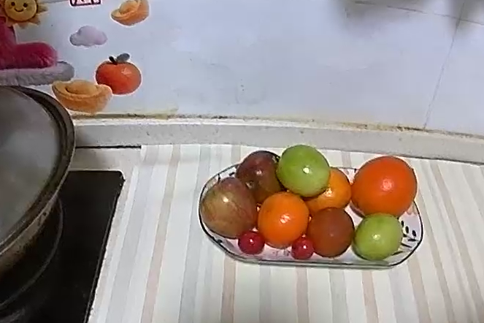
Which way should the wrist shift in the image, left or right, to go from hovering above the green fruit at [303, 171] to hovering above the big orange at [384, 184]? -> right
In the camera image, which one lacks the other on its right side: the big orange at [384, 184] or the green fruit at [303, 171]? -> the big orange
